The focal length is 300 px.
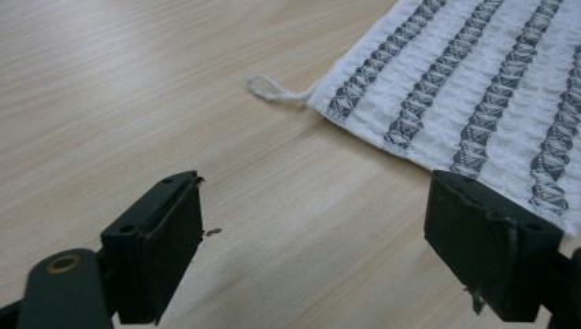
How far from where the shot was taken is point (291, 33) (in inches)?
7.61

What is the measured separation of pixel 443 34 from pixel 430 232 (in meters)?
0.163

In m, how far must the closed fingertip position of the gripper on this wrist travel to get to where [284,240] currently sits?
0.028

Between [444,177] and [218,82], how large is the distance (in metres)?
0.128

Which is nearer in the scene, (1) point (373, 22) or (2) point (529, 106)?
(2) point (529, 106)

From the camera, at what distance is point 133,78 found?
6.58 inches

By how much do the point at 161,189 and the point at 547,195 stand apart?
160 mm

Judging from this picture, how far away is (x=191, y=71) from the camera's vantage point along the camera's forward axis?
17.1 centimetres

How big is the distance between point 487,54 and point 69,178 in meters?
0.243

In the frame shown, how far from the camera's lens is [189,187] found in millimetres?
85

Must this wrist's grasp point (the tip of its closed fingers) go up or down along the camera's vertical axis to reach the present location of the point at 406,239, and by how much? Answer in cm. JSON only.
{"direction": "down", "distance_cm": 2.4}

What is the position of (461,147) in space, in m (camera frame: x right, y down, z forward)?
(0.085, -0.008, 0.146)

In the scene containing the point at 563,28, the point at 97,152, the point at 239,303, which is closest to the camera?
the point at 239,303

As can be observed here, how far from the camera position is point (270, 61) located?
178 millimetres

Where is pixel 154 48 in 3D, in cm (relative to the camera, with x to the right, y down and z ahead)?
(-8.3, -7.1, 18.2)

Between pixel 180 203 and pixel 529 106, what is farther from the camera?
pixel 529 106

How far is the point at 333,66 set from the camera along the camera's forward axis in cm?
17.4

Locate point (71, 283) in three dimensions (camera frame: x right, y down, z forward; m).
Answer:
(-0.039, 0.021, 0.052)

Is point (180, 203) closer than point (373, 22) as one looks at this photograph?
Yes

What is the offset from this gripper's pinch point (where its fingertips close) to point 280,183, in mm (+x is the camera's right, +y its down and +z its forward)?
(-15, 2, 20)

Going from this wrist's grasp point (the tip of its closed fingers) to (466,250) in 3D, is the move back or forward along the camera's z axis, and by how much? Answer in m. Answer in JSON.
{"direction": "back", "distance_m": 0.038}

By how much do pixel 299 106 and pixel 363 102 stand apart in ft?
0.115

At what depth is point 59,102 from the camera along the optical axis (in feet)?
0.514

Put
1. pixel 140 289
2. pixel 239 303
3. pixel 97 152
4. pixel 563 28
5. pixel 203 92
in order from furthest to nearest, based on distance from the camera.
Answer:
pixel 563 28 > pixel 203 92 > pixel 97 152 > pixel 239 303 > pixel 140 289

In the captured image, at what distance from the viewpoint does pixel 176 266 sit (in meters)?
0.075

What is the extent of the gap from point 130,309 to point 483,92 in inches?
7.56

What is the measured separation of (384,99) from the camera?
162mm
